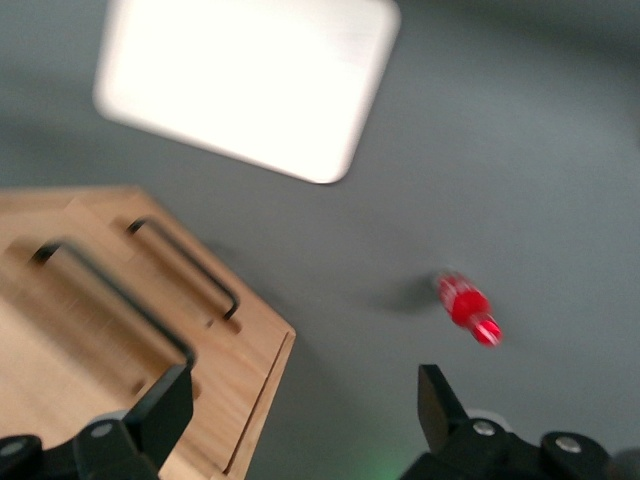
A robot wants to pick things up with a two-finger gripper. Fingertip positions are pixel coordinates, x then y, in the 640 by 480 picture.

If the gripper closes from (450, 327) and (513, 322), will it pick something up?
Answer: Yes

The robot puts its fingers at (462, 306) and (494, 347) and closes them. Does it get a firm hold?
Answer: Yes

